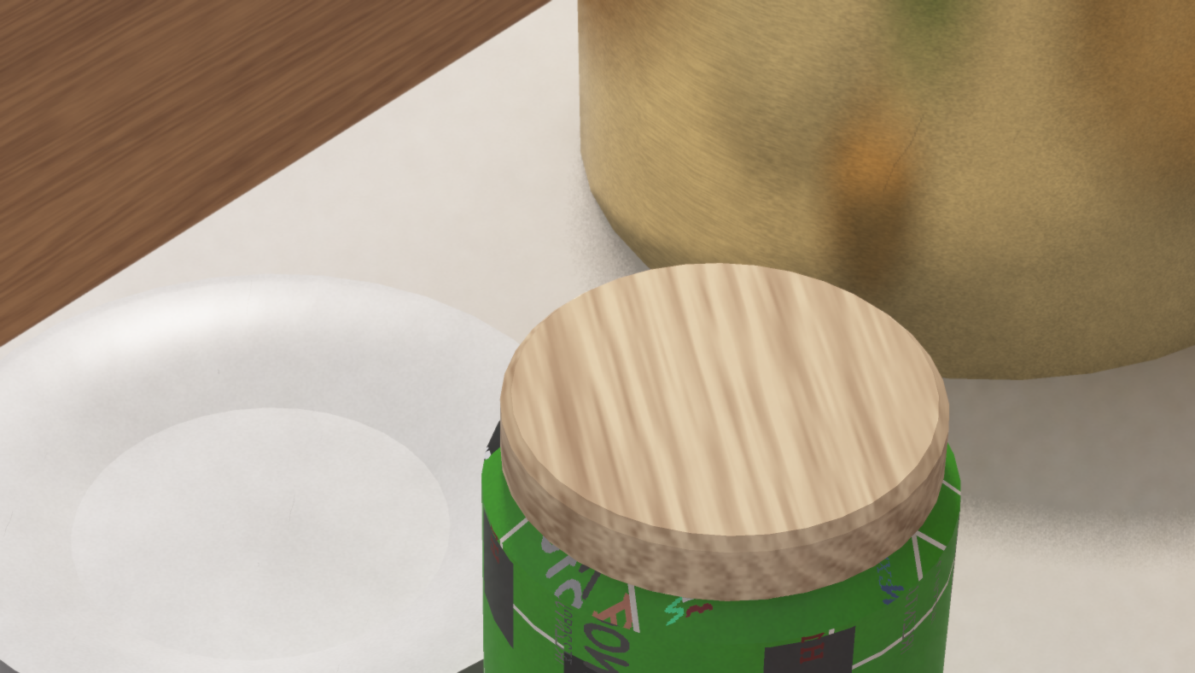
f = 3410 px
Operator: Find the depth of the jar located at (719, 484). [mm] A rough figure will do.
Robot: 585
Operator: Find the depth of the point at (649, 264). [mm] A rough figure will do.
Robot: 830
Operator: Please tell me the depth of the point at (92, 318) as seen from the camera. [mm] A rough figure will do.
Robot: 784
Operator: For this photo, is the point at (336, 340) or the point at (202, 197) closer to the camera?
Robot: point at (336, 340)
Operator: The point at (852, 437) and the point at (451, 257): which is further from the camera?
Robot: point at (451, 257)
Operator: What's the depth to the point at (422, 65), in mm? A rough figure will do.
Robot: 2369
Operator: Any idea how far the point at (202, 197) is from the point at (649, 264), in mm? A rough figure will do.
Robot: 1442
